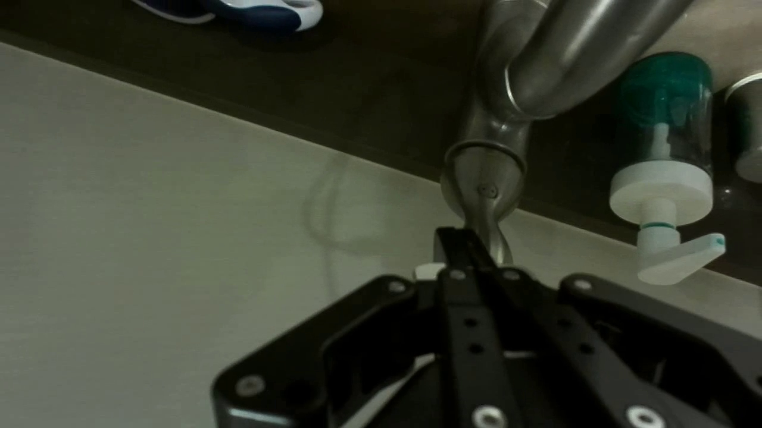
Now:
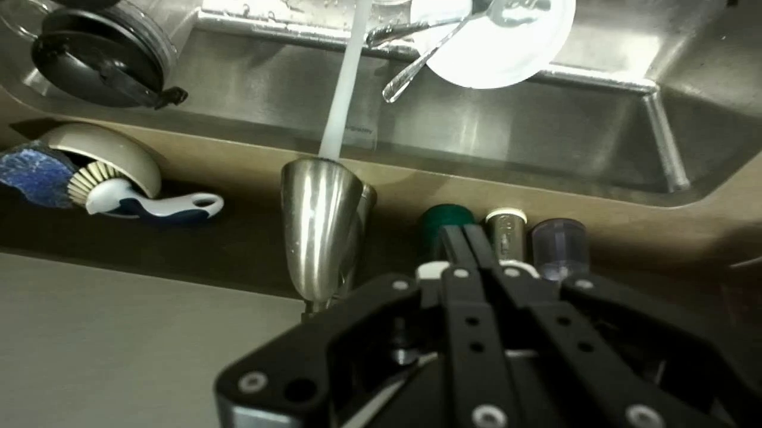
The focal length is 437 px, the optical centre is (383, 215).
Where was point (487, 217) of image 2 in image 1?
[735, 85]
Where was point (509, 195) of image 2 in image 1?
out of view
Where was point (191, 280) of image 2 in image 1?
[263, 123]
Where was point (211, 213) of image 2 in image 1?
[304, 21]
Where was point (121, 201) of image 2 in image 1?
out of view
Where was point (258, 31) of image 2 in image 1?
out of view
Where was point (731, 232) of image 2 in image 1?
out of view
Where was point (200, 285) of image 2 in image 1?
[273, 132]
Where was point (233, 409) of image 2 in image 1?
on the gripper
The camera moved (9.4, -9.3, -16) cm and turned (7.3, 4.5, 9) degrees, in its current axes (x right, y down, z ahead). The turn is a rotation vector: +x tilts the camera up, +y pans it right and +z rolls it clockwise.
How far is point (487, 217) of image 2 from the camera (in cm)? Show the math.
In image 1: (735, 85)
Lens distortion: small
Corrected for the turn = (735, 85) rotated by (-7.3, -4.5, -9) degrees = (653, 103)
Parallax in x = 653 - 487 = 166 px
Pixels from centre = 653 - 383 = 270 px
Depth = (focal length * move right - pixels from centre * move ahead) / parallax = (437 * 9.4 - 270 * (-16)) / 166 = (4107.8 - (-4320)) / 166 = 8427.8 / 166 = 50.8 cm
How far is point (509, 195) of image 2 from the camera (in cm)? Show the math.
In image 1: out of view, so can't triangulate
Depth by eye ~ 47.8 cm
